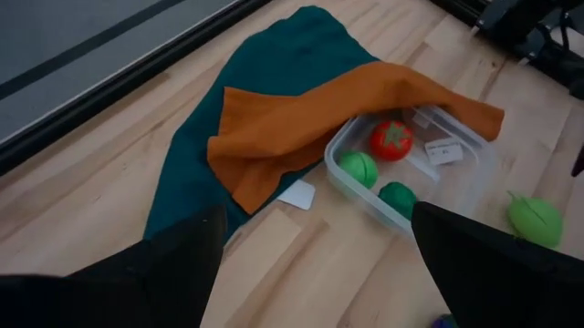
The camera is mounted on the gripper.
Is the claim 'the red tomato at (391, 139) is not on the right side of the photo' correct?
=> no
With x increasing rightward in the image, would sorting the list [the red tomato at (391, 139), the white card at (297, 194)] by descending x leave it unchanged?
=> yes
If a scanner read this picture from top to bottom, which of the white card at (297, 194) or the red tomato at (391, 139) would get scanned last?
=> the white card
